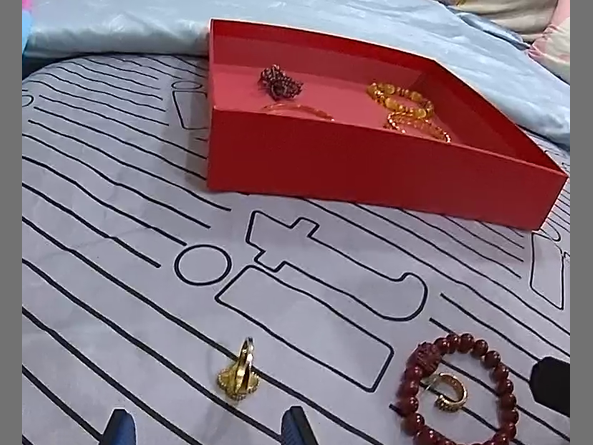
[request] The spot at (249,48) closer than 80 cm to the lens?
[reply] yes
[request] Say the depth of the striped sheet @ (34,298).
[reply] 15.6 cm
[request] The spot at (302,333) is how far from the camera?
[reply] 17.6 cm
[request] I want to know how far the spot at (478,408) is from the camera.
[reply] 16.5 cm
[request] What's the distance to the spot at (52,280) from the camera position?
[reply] 16.5 cm
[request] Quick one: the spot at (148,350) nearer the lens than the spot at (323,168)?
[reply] yes
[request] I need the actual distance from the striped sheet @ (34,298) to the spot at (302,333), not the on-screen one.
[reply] 11.3 cm
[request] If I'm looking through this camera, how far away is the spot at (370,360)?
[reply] 17.3 cm
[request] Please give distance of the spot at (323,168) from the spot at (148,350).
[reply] 13.7 cm
